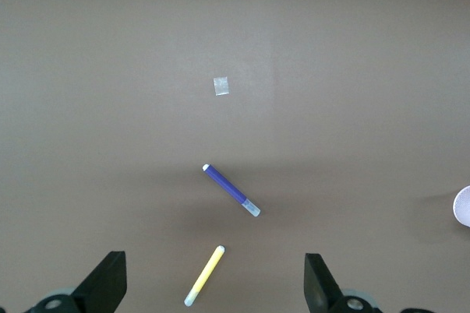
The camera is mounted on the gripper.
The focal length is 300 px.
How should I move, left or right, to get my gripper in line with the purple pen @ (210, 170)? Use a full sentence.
Relative to my fingers, the purple pen @ (210, 170) is on my left.

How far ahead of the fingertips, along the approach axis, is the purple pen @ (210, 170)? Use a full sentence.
Looking down the gripper's axis, the fingertips are behind the purple pen @ (210, 170) by 14.7 in.

